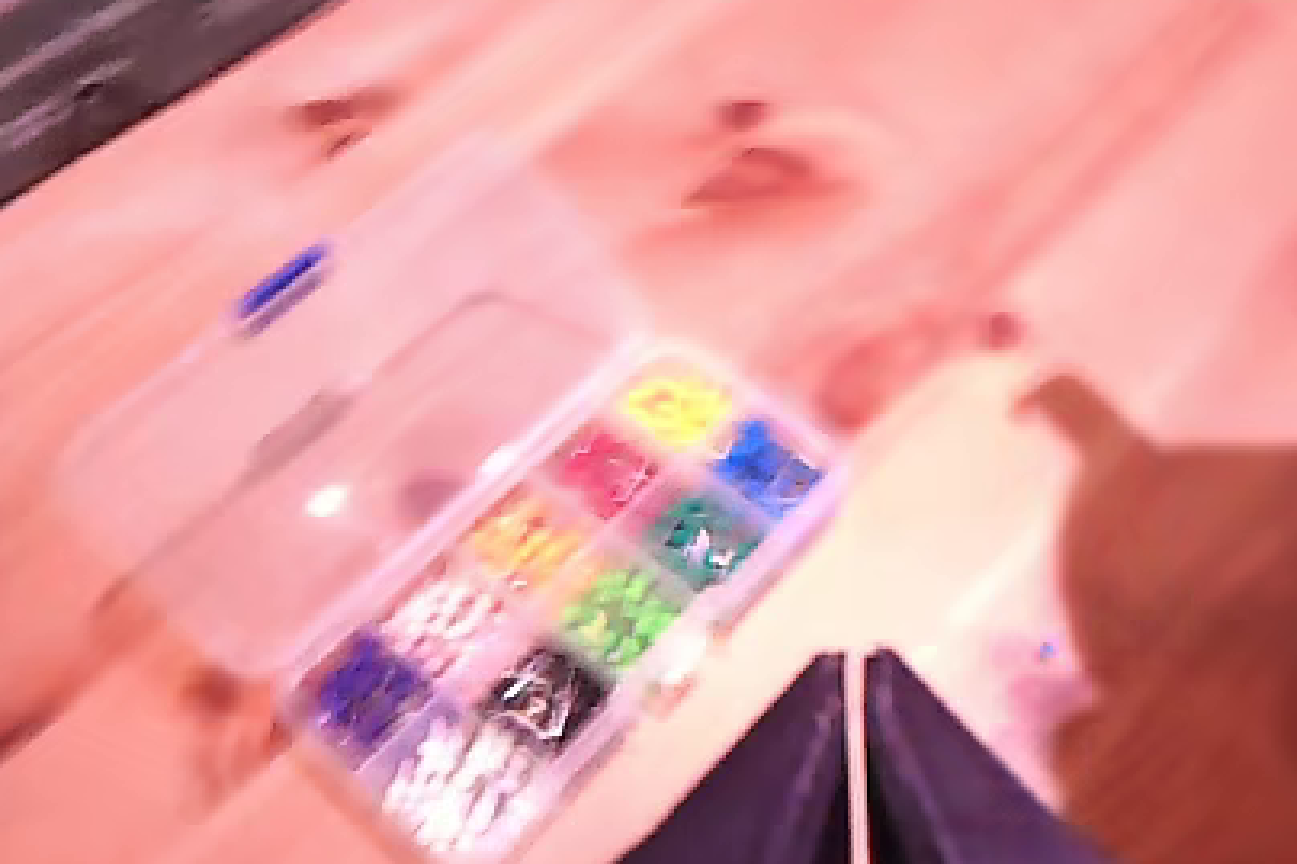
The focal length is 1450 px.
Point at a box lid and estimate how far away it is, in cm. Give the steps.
Location: (374, 380)
Endpoints: (148, 590), (562, 200)
Apparent span = √((562 − 148)² + (590 − 200)²) = 569 px
True span ≈ 15.0 cm
Depth = focal length × true span / apparent span = 1450 × 15.0 / 569 = 38.2 cm
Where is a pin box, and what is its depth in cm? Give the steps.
Location: (431, 493)
Endpoints: (251, 290), (673, 695)
Apparent span = √((673 − 251)² + (695 − 290)²) = 585 px
True span ≈ 13.3 cm
Depth = focal length × true span / apparent span = 1450 × 13.3 / 585 = 33.0 cm
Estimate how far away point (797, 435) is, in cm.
35.5
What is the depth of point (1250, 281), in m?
0.391
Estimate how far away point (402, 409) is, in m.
0.378
